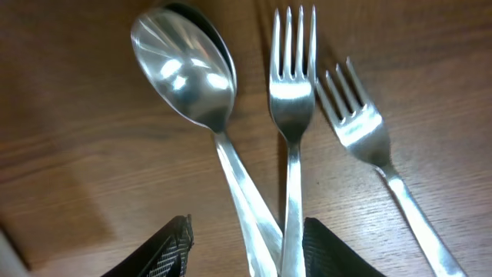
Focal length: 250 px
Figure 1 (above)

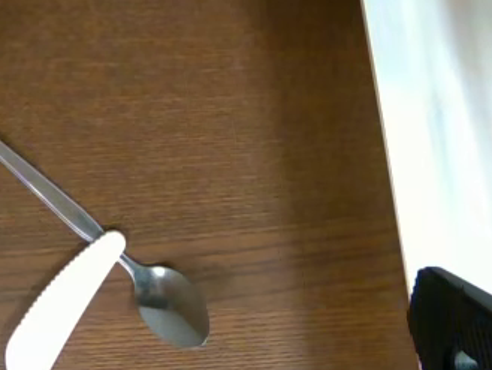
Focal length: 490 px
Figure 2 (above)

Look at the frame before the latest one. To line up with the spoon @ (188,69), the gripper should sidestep left.
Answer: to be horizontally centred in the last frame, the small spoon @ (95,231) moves right.
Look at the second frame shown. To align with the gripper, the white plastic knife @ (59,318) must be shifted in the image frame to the right.
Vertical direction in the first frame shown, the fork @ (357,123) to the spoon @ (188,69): up.
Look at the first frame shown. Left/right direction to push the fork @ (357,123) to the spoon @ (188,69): left.
